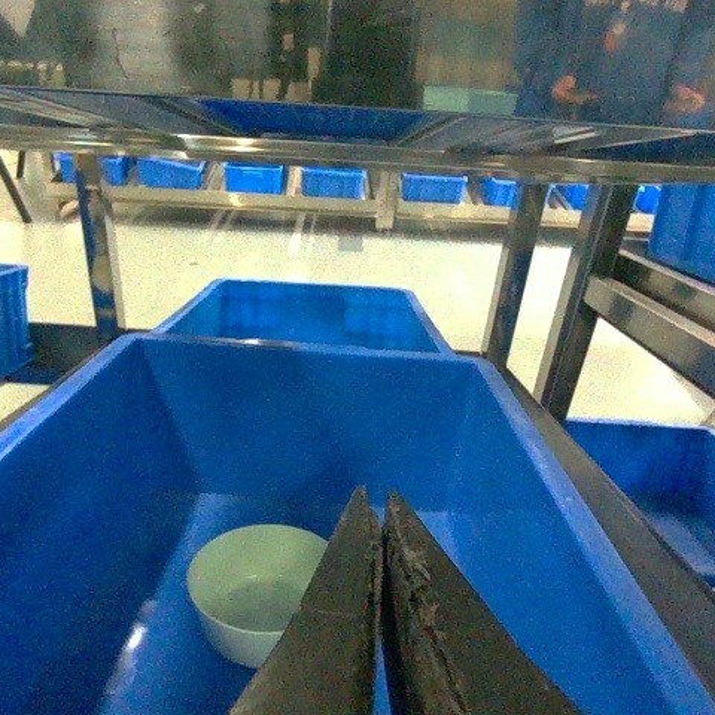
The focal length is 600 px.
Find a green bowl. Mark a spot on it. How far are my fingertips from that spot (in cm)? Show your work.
Where the fingertips would meet: at (374, 503), depth ≈ 10.1 cm
Green bowl: at (258, 592), depth ≈ 48.4 cm
Forward = object depth - fingertip depth = 48.4 - 10.1 = 38.3 cm
Right of the fingertips ≈ -6.0 cm
Down from the fingertips ≈ 15.9 cm
Total distance = √(forward² + right² + down²) = √(38.3² + (-6.0)² + 15.9²) = 41.9 cm
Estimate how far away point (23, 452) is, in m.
0.36
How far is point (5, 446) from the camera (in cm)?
35.2
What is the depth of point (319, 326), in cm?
97.1
